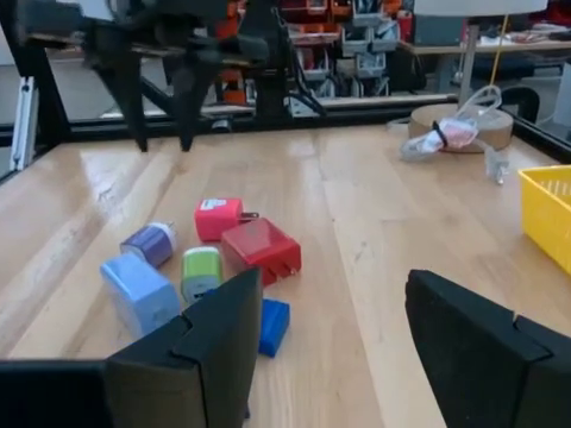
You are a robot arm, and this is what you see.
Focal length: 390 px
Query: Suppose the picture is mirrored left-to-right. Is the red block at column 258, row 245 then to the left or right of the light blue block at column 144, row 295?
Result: left
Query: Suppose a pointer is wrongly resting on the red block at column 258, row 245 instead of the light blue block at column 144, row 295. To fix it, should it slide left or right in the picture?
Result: left
